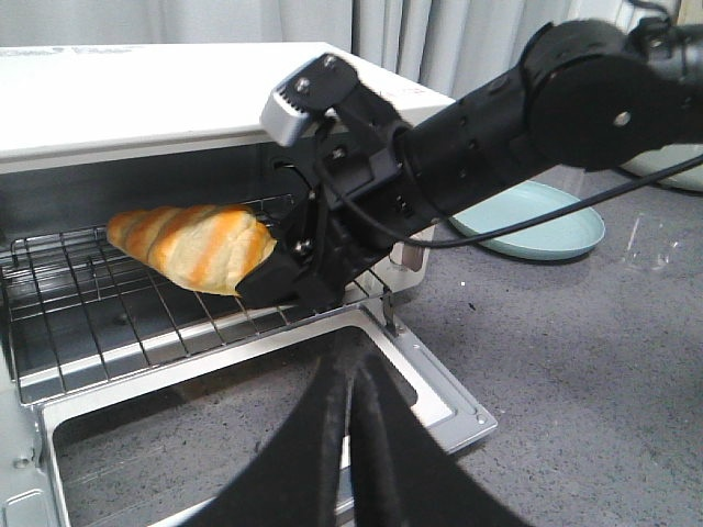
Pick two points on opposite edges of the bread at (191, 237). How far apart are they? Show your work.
Actual size ≈ 6.0 cm
Edge pixels: (191, 206), (191, 290)
Size in the image = 290 - 206 = 84 px
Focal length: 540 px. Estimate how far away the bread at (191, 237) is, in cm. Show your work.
Distance from the camera = focal length · actual size / size in the image = 540 · 6.0 / 84 = 38.6 cm
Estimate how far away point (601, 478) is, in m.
0.373
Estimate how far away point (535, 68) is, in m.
0.248
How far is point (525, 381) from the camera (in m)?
0.448
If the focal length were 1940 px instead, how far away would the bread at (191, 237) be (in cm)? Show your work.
Distance from the camera = focal length · actual size / size in the image = 1940 · 6.0 / 84 = 138.6 cm
